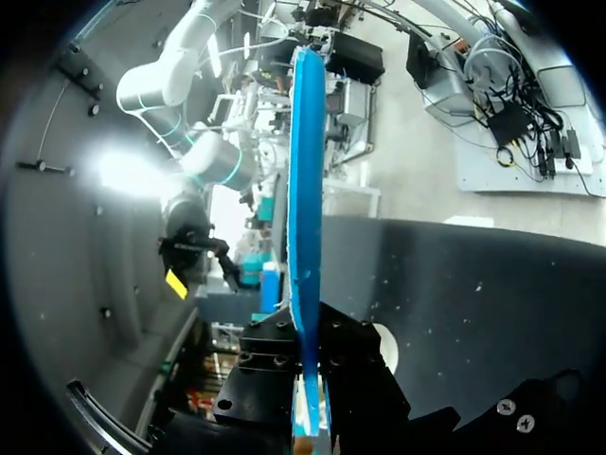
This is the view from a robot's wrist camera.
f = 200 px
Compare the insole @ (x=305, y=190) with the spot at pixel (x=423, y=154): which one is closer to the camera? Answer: the insole @ (x=305, y=190)
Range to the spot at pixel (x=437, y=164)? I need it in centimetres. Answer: around 91.3 centimetres
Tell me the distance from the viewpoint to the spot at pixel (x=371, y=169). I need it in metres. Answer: around 1.649 metres
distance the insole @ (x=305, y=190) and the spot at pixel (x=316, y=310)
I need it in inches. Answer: around 1.9 inches
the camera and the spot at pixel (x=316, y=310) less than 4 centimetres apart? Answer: nope
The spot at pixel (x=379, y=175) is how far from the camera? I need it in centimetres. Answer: around 153.9 centimetres
